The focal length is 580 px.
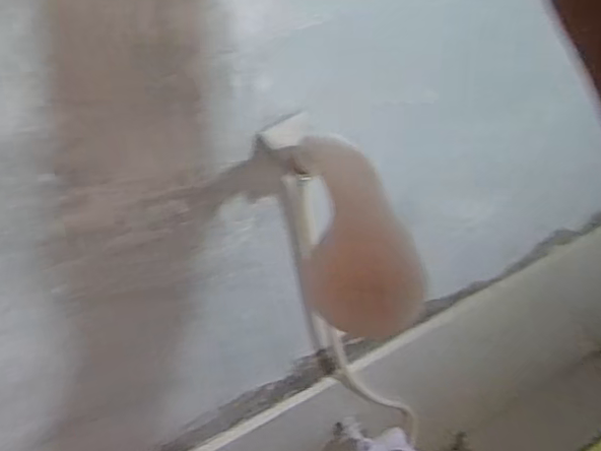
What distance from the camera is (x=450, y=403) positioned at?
123.0cm

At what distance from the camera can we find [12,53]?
0.33 metres

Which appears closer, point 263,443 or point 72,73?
point 72,73

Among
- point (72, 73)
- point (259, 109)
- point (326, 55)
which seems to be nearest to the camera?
point (72, 73)

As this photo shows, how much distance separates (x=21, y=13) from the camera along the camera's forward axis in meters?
0.32

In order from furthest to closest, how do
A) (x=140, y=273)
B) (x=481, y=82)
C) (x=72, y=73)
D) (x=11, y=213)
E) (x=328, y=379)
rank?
(x=328, y=379)
(x=481, y=82)
(x=140, y=273)
(x=11, y=213)
(x=72, y=73)

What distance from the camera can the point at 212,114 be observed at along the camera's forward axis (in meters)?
0.44

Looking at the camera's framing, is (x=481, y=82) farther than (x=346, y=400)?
No

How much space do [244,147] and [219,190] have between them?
4.7 cm

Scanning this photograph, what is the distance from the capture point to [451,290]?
3.096ft

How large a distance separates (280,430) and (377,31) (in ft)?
3.18

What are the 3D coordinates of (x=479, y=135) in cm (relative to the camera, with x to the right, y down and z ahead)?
(20.7, -10.4, 68.3)

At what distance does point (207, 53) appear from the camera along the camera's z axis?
0.40m

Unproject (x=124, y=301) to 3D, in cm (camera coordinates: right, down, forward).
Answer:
(-17.1, 7.4, 56.0)

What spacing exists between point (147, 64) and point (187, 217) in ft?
0.53

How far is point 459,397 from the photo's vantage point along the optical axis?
1207mm

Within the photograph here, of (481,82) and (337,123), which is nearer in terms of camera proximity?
(481,82)

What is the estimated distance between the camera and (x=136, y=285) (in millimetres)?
553

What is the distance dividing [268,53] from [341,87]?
0.371ft

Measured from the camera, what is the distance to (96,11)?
341 millimetres

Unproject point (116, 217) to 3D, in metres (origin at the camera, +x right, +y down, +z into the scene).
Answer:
(-0.148, -0.006, 0.463)

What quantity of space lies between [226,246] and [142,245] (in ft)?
0.30

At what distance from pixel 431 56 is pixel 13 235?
0.48 m
